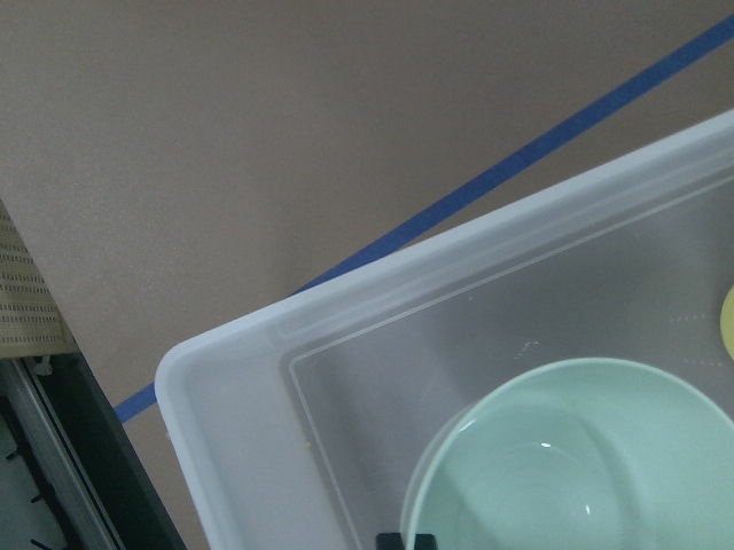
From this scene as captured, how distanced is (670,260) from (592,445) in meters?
0.097

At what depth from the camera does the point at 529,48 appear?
0.272m

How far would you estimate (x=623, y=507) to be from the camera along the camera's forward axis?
222 millimetres

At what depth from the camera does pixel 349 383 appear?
0.884 ft

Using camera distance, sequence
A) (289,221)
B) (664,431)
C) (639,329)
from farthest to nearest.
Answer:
1. (289,221)
2. (639,329)
3. (664,431)

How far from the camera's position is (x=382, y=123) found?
279mm

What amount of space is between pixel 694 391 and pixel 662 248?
0.088 meters

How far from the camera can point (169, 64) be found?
30.0cm

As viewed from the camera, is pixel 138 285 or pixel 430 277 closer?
pixel 430 277

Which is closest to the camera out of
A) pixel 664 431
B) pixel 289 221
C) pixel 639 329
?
pixel 664 431

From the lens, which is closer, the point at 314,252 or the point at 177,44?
the point at 314,252

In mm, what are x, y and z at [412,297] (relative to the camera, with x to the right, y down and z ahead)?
(22, 10, 266)

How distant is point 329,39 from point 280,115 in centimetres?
4.9

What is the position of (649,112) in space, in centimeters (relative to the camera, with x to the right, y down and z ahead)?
(13.8, -8.1, 26.1)

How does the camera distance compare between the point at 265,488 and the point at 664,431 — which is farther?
the point at 265,488

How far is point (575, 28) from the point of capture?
0.269 metres

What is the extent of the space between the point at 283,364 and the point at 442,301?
0.087m

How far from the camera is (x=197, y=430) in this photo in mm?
183

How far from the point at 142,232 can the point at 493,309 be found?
193 mm

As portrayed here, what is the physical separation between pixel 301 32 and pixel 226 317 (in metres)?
0.160

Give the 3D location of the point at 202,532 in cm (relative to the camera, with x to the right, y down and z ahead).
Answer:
(-8.5, 13.0, 27.3)

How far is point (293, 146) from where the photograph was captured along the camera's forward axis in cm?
28.5

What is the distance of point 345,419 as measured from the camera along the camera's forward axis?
0.268m
